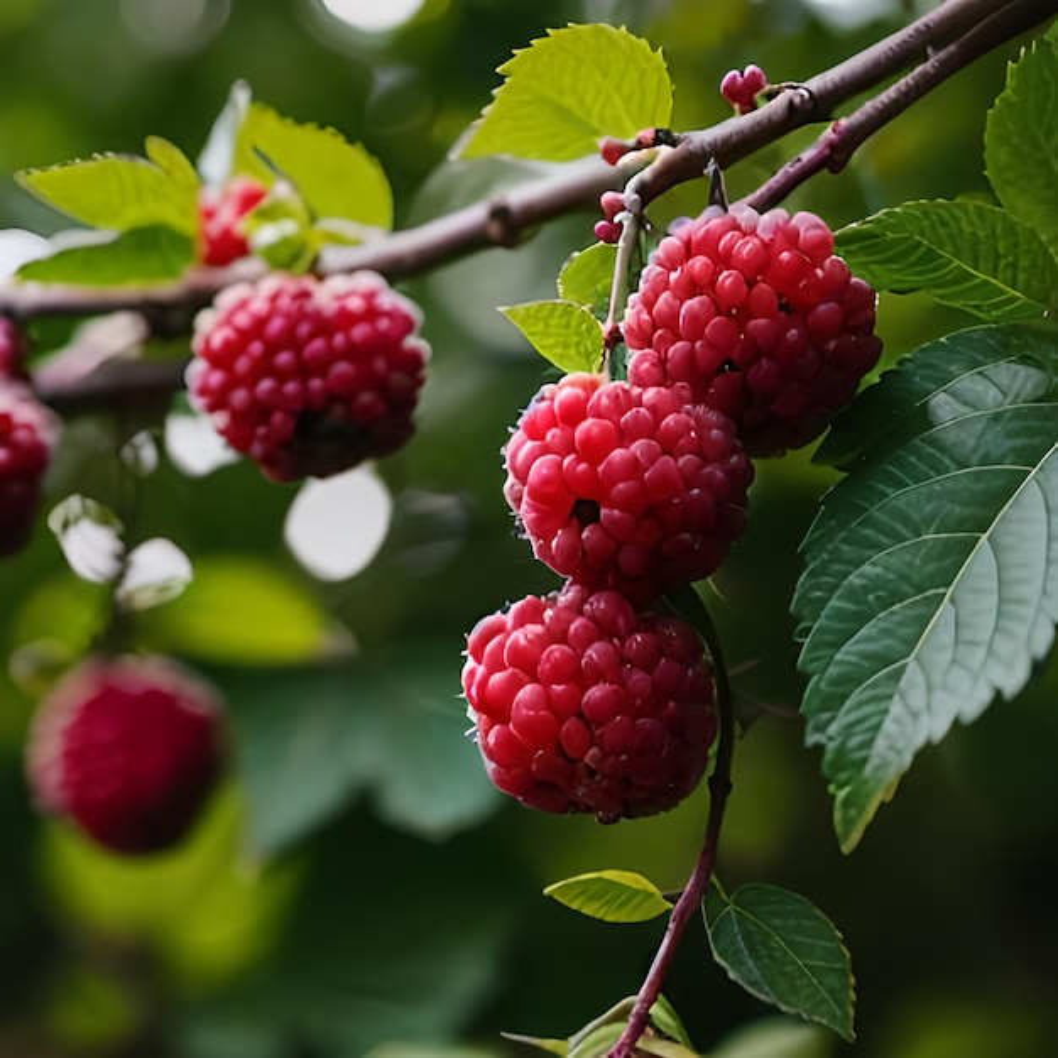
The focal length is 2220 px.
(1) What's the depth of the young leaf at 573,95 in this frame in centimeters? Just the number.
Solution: 20
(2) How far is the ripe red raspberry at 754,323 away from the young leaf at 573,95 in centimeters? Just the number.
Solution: 4
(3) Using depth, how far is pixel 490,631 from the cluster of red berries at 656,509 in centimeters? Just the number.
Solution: 2
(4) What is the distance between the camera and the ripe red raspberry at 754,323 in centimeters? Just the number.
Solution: 17
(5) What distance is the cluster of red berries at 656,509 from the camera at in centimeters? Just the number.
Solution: 17
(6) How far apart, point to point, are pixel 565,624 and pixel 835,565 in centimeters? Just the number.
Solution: 2
